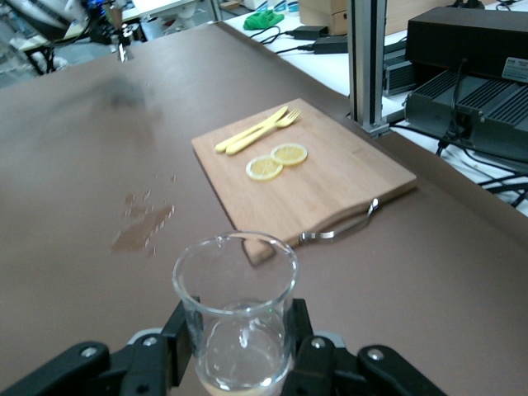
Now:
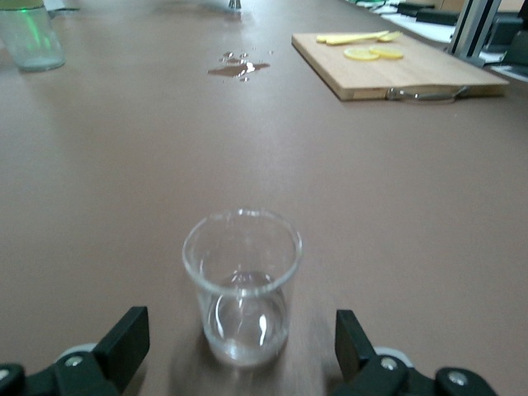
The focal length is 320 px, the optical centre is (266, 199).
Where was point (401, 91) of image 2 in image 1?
[312, 234]
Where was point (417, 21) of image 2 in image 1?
[315, 54]
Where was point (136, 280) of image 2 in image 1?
out of view
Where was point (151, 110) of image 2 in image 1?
hidden
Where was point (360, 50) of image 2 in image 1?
[263, 160]
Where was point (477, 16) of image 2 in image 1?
[366, 89]
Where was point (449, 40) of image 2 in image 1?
[350, 83]
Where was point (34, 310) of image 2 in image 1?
out of view
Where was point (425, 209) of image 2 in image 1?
out of view
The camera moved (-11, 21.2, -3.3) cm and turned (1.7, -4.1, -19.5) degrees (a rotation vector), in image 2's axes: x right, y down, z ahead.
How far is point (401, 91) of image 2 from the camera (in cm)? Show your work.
Match in image 1: (312, 234)
Lens distortion: small
With the camera's turn undone = (312, 234) rotated by (-1.7, 4.1, 19.5) degrees = (319, 261)
Disparity in y = 261 - 91 = 170 px
Pixels from centre = 261 - 199 = 62 px
Depth = (focal length * move down - pixels from centre * move ahead) / disparity = (320 * 21.2 - 62 * (-3.3)) / 170 = (6784 - (-204.6)) / 170 = 6988.6 / 170 = 41.1 cm
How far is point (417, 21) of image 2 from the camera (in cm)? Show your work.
Match in image 1: (315, 54)
Lens distortion: small
With the camera's turn undone = (315, 54) rotated by (-1.7, 4.1, 19.5) degrees = (382, 91)
Disparity in y = 91 - 21 = 70 px
Pixels from centre = 91 - 199 = -108 px
Depth = (focal length * move down - pixels from centre * move ahead) / disparity = (320 * 21.2 - (-108) * (-3.3)) / 70 = (6784 - 356.4) / 70 = 6427.6 / 70 = 91.8 cm
